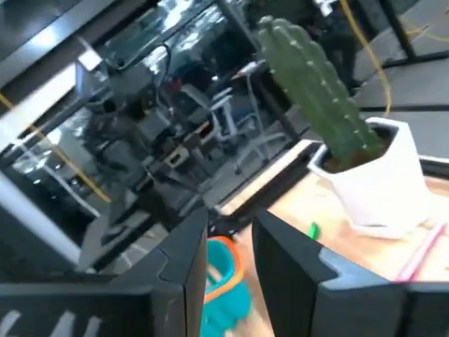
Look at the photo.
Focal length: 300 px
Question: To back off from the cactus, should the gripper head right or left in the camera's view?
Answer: left

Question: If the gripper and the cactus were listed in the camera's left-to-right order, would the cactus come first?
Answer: no

